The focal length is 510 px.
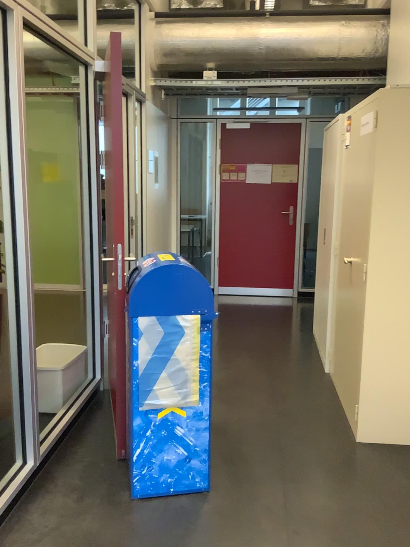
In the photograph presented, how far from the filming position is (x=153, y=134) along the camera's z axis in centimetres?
480

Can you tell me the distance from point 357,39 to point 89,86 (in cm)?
267

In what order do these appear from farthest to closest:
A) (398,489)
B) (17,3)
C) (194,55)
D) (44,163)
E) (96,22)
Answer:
1. (194,55)
2. (96,22)
3. (44,163)
4. (398,489)
5. (17,3)

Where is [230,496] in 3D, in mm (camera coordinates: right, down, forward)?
(117, 1015, 2353)

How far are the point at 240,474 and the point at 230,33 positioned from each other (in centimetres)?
378

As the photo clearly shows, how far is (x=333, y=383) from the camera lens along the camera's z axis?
341cm

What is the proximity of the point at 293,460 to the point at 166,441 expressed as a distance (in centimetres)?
74

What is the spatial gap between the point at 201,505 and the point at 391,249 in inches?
60.9

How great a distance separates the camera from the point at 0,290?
270cm

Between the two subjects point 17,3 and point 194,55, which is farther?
point 194,55

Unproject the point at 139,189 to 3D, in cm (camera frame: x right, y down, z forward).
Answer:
(-60, -77, 467)

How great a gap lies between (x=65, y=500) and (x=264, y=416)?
4.23 feet

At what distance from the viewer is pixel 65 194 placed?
315 cm

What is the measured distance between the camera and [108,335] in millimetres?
3386

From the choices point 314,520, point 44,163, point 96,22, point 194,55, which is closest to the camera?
point 314,520

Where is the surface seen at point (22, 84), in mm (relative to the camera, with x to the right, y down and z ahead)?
(-800, -829, 2210)

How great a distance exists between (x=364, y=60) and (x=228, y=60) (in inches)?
49.2

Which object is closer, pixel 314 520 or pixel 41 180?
pixel 314 520

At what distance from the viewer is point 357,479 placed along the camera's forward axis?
98.4 inches

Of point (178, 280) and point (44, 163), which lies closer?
point (178, 280)

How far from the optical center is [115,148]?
10.7 ft

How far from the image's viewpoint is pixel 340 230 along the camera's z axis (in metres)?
3.37

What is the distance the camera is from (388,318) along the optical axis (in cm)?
272
